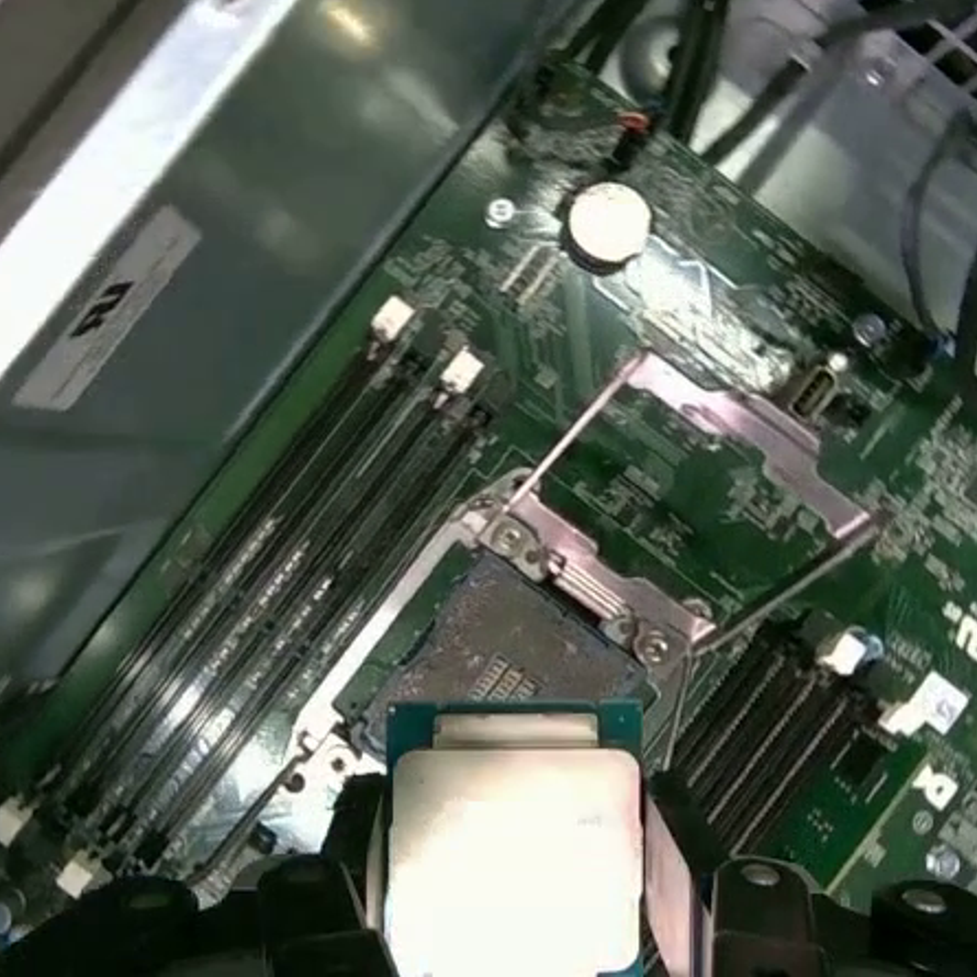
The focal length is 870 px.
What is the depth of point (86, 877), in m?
0.200
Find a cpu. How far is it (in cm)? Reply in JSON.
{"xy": [508, 846], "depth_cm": 14.8}
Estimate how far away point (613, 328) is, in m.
0.225
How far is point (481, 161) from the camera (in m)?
0.223
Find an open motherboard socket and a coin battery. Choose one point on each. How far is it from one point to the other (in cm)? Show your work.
Open motherboard socket: at (501, 637), depth ≈ 22.0 cm
Coin battery: at (604, 218), depth ≈ 21.9 cm
Gap across the image ≈ 10.9 cm
Depth gap = 22.0 − 21.9 = 0.1 cm
Straight-line distance = √(gap across the image² + depth gap²) = √(10.9² + 0.1²) = 10.9 cm
